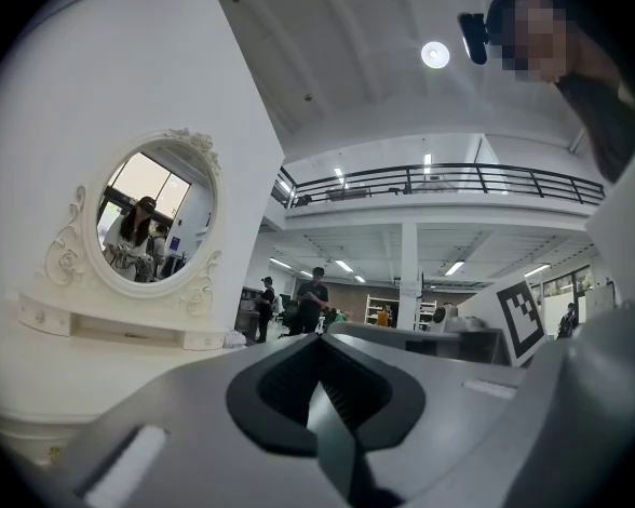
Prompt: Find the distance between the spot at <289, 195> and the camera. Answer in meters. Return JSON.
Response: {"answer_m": 3.844}

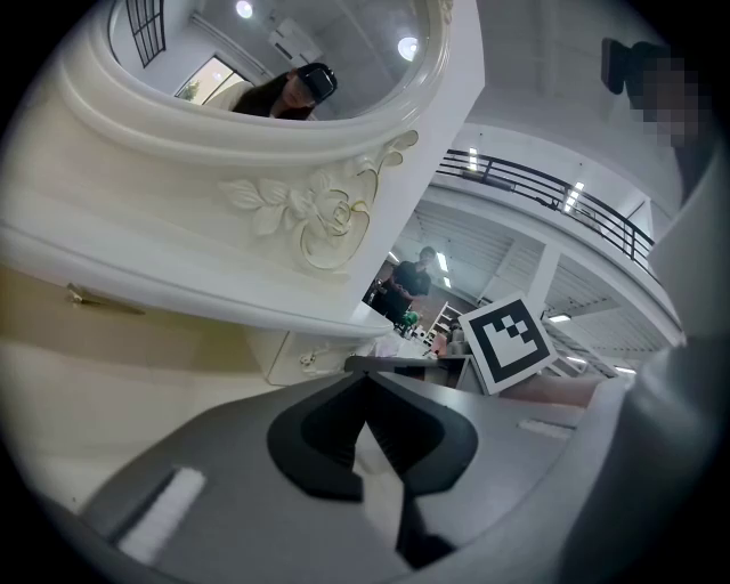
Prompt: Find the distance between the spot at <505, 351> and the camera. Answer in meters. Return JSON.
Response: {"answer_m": 0.103}

